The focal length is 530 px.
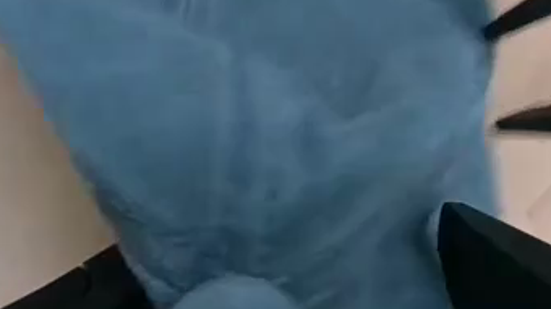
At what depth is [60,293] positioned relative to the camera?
65 mm

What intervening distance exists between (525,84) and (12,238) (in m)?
0.293

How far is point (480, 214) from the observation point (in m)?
0.098

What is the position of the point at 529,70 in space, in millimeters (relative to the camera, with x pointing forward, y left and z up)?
(324, -155, 52)

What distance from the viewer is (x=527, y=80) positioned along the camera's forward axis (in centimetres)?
32.3

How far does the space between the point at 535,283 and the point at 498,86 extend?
257 mm

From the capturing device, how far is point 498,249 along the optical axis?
8.1cm

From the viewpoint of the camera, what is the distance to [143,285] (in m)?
0.078

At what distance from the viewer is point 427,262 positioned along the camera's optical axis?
11.5cm

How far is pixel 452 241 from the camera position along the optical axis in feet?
0.313

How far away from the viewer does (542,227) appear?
1.068ft

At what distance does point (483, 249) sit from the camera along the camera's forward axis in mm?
85

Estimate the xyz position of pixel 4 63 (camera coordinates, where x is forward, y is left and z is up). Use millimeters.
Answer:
(149, 80, 27)

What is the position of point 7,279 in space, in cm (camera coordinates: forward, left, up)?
(14.9, 7.7, -3.6)
